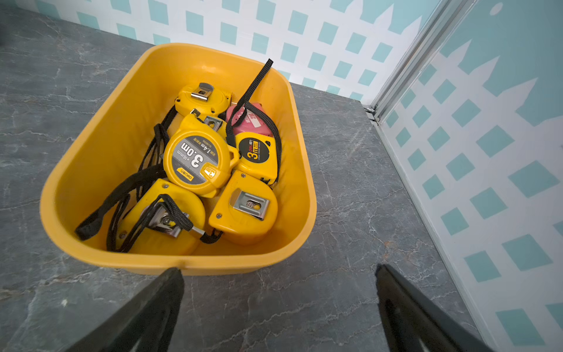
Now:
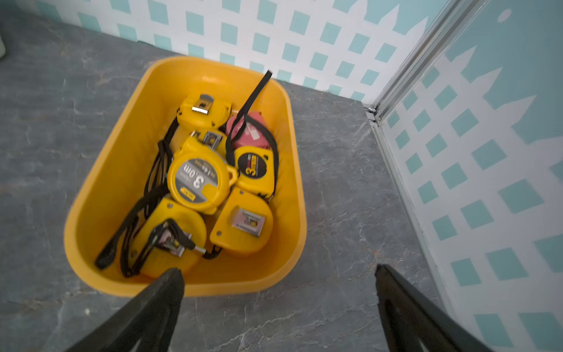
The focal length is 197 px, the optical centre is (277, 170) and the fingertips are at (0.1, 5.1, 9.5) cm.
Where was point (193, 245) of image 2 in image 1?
[190, 225]
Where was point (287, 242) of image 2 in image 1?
[294, 225]
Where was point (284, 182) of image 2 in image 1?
[288, 167]
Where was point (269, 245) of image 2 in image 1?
[273, 229]
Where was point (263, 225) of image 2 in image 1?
[266, 207]
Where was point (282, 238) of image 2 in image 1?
[287, 223]
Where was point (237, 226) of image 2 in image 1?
[239, 208]
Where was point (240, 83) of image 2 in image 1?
[239, 74]
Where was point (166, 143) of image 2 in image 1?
[163, 129]
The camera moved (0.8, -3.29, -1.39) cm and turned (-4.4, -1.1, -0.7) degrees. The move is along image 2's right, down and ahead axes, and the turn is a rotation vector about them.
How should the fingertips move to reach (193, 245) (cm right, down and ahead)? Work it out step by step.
Match in image 1: (190, 225)
Lens distortion: small
Corrected for the turn = (190, 225) rotated by (4.4, 1.1, 0.7) degrees = (195, 208)
Parallax in y = 208 − 245 = -37 px
Pixels from centre = 208 − 170 = 38 px
Depth = (focal length × move down − pixels from centre × move ahead) / parallax = (197 × (-3.29) − 38 × (-1.39)) / (-37) = (-648.13 − (-52.82)) / (-37) = -595.31 / (-37) = 16.1 cm
Right of the camera ≈ -6.9 cm
Down from the camera ≈ 5.7 cm
From the fingertips = (right, down, depth) − fingertips = (-6.9, 5.7, 16.1) − (0.1, 5.1, 9.5) = (-7.0, 0.6, 6.6) cm
Is that point where the fingertips would close? no
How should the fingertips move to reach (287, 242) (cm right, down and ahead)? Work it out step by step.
Match in image 1: (294, 225)
Lens distortion: small
Corrected for the turn = (294, 225) rotated by (4.4, 1.1, 0.7) degrees = (297, 209)
Parallax in y = 209 − 242 = -33 px
Pixels from centre = 209 − 170 = 39 px
Depth = (focal length × move down − pixels from centre × move ahead) / parallax = (197 × (-3.29) − 39 × (-1.39)) / (-33) = (-648.13 − (-54.21)) / (-33) = -593.92 / (-33) = 18.0 cm
Right of the camera ≈ 0.9 cm
Down from the camera ≈ 6.1 cm
From the fingertips = (right, down, depth) − fingertips = (0.9, 6.1, 18.0) − (0.1, 5.1, 9.5) = (0.8, 1.0, 8.5) cm
Is that point where the fingertips would close? no
